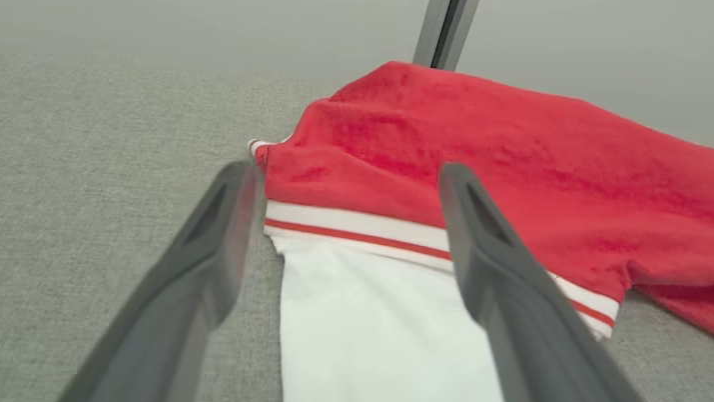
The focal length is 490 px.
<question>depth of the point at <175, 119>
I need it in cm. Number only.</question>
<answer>30.0</answer>
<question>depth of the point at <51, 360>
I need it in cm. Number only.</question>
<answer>17.6</answer>
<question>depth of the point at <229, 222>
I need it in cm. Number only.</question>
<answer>8.6</answer>
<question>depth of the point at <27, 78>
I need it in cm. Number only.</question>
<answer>31.6</answer>
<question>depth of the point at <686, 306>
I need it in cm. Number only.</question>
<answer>23.8</answer>
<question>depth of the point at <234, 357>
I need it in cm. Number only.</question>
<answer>18.8</answer>
